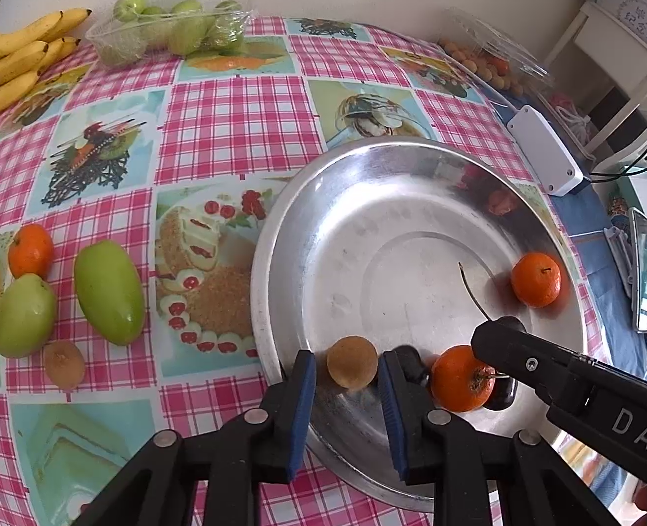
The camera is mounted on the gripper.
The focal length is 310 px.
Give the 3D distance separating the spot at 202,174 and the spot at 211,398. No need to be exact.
about 14 cm
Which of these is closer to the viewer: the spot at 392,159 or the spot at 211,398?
the spot at 211,398
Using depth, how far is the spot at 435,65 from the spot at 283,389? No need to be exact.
about 44 cm
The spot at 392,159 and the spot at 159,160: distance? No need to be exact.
about 16 cm
